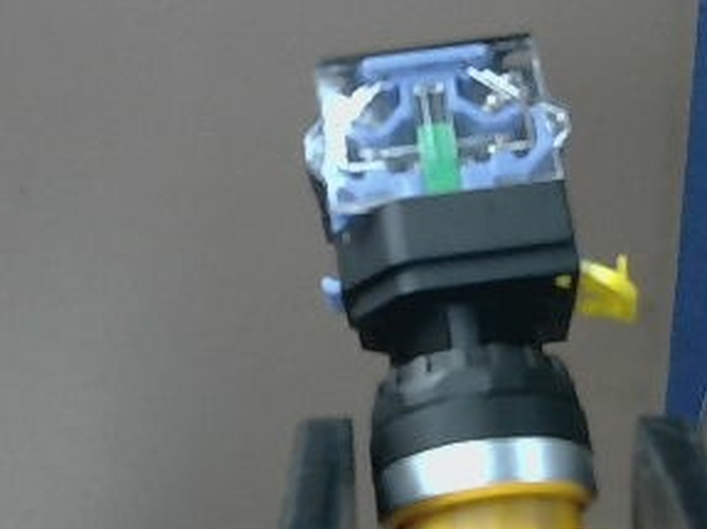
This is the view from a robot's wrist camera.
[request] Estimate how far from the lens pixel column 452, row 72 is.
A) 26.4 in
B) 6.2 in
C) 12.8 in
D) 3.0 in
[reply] B
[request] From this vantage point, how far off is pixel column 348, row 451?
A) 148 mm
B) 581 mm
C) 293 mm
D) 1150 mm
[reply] A
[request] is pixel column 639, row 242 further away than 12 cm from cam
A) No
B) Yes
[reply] B
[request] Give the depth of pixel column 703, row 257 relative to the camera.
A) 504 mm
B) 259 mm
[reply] B
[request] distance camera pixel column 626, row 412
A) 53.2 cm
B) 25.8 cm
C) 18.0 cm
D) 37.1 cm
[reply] B
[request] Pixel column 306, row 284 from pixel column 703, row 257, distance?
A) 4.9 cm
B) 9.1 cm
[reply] B
